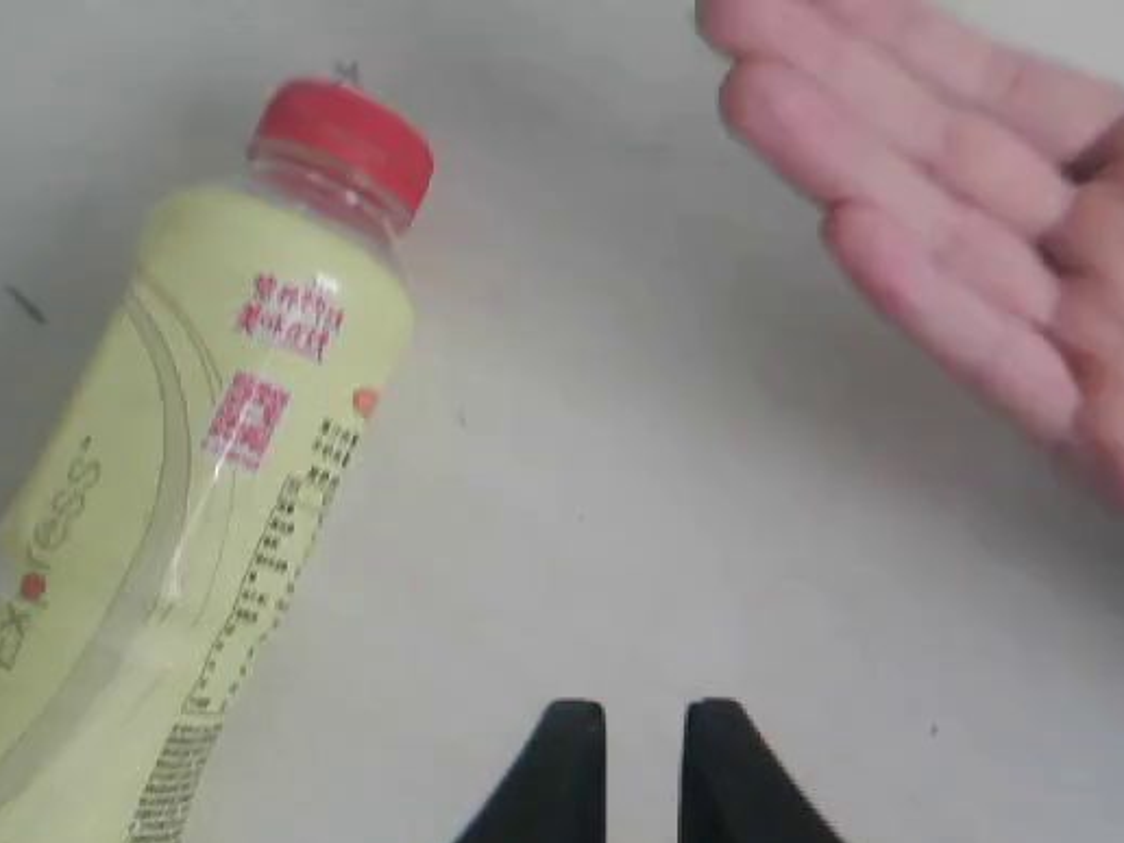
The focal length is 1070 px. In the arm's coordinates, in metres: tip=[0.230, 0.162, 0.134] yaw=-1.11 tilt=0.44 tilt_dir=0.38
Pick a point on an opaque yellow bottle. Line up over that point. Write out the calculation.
Opaque yellow bottle: at (166, 545)
Where the gripper would land: (602, 656)
Gap right in the image ≈ -0.089 m
Gap up in the image ≈ 0.025 m
Image right, in the arm's axes = (cos(yaw), sin(yaw)) = (cos(-1.11), sin(-1.11)) = (0.445, -0.896)
Image up, in the arm's axes = (-sin(yaw), cos(yaw)) = (0.896, 0.445)
Move = gap right · image right + gap up · image up = -0.089 · (0.445, -0.896) + 0.025 · (0.896, 0.445) = (-0.017, 0.091) m
Goal = tip + move = (0.230, 0.162) + (-0.017, 0.091) = (0.213, 0.253) m
Length of the move = √((-0.017)² + 0.091²) = 0.093 m
Lined up before moving (within 0.02 m)? 0.093 ≥ 0.02, so no
